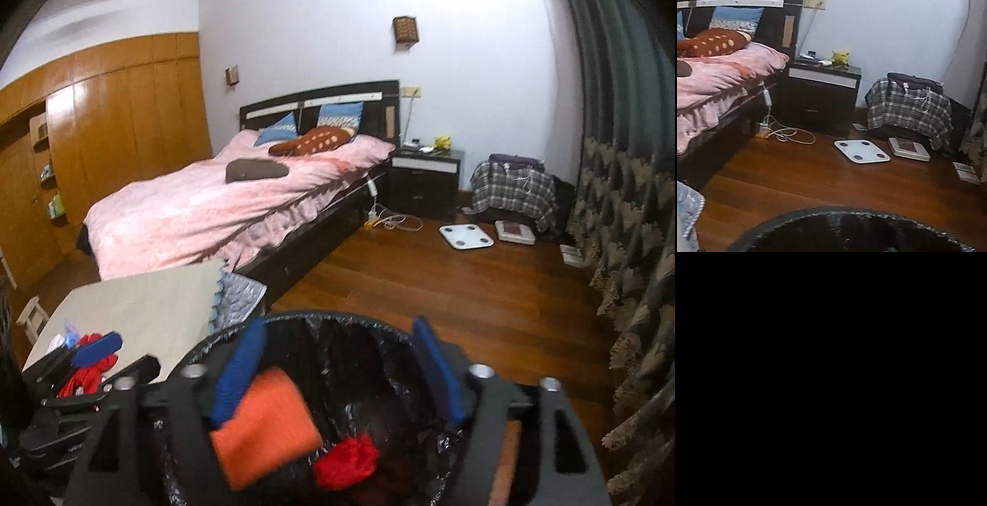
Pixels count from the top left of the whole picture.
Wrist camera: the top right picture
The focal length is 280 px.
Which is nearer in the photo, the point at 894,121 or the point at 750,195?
the point at 750,195

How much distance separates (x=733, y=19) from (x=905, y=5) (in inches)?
51.36

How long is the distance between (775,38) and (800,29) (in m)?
0.21

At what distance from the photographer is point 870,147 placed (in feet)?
6.07

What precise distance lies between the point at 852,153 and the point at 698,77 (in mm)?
1021

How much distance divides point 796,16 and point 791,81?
0.58 m

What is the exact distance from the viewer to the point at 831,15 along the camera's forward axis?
6.674ft

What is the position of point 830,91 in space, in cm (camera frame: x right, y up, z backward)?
(-0.7, 23.1, -182.7)

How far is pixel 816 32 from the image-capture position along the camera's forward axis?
208.2 centimetres

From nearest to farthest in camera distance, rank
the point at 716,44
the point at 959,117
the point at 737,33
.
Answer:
the point at 716,44
the point at 737,33
the point at 959,117

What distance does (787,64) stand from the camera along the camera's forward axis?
1.83m

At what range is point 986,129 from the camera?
1.66m

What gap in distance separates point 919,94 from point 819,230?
1722 mm

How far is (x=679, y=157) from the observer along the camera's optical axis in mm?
864

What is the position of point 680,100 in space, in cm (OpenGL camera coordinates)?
(-54.0, 11.4, -89.0)

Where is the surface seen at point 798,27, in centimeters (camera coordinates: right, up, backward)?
(-24.0, 79.2, -208.0)

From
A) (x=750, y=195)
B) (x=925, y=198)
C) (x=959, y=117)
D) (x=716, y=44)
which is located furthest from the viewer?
(x=959, y=117)

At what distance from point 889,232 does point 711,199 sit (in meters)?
0.93

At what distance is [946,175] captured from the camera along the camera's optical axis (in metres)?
1.69

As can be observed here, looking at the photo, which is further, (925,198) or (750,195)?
(925,198)

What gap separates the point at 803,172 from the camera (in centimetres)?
140.3

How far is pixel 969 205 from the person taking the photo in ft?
4.58

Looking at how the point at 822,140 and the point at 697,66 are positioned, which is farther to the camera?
the point at 822,140
